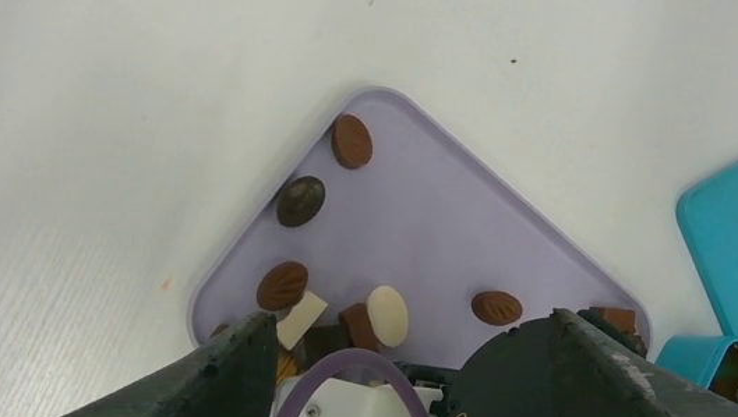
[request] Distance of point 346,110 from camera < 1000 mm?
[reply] Yep
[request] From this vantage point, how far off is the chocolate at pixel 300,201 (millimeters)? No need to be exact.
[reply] 381 mm
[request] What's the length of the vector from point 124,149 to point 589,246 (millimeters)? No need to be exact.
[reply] 343 mm
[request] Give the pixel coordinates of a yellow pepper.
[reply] Not visible
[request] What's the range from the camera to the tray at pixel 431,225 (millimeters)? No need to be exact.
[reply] 428 mm
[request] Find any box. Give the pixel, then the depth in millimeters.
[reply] 723,370, 440 mm
